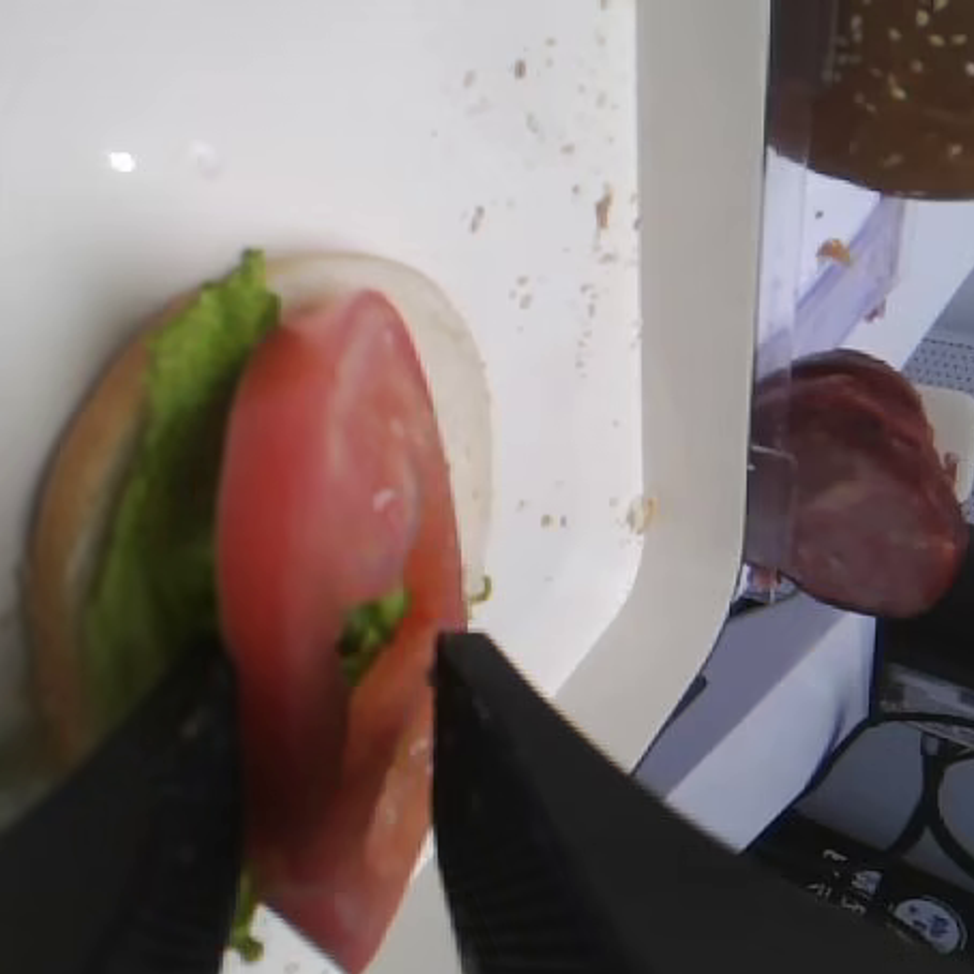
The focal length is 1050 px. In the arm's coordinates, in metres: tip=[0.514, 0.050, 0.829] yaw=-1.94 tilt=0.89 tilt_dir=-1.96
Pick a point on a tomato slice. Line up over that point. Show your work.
Tomato slice: at (337, 505)
Going straight down, the gripper lands at: (345, 707)
Offset right in the picture ≈ -0.002 m
Offset up in the picture ≈ 0.026 m
Picture right, in the arm's axes = (cos(yaw), sin(yaw)) = (cos(-1.94), sin(-1.94)) = (-0.361, -0.933)
Picture up, in the arm's axes = (-sin(yaw), cos(yaw)) = (0.933, -0.361)
Move = offset right × picture right + offset up × picture up = -0.002 × (-0.361, -0.933) + 0.026 × (0.933, -0.361) = (0.025, -0.008) m
Target = tip + move = (0.514, 0.050) + (0.025, -0.008) = (0.539, 0.042) m
Length of the move = √(0.025² + (-0.008)²) = 0.026 m
Lined up before the move (within 0.02 m)? 0.026 ≥ 0.02, so no
